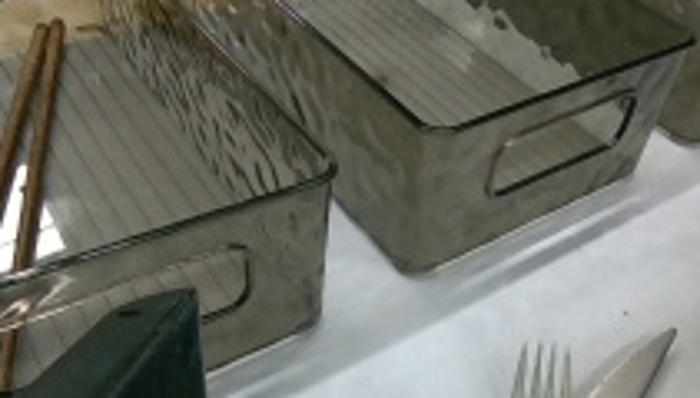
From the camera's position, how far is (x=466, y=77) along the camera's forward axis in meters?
0.419

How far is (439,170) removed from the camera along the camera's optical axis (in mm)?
265

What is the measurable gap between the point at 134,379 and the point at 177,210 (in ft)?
0.838

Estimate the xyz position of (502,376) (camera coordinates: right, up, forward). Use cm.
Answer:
(5.9, -6.8, 26.8)

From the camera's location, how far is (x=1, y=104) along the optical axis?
1.235 feet

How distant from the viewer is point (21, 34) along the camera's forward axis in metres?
0.417

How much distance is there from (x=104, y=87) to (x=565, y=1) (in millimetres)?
242

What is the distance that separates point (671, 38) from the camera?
0.325m

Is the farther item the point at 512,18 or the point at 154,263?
the point at 512,18

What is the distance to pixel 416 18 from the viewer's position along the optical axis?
0.468 meters

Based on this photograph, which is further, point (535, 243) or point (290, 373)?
point (535, 243)

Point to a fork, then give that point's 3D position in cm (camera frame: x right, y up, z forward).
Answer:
(535,393), at (6.9, -7.1, 25.5)

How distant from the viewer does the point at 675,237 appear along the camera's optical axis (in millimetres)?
332

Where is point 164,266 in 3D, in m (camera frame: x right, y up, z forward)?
(-0.054, -0.020, 0.217)

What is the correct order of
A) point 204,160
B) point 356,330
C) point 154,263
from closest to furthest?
point 154,263, point 356,330, point 204,160

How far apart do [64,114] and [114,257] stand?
0.634 ft

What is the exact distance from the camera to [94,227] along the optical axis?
0.314 m

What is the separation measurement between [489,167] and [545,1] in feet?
0.486
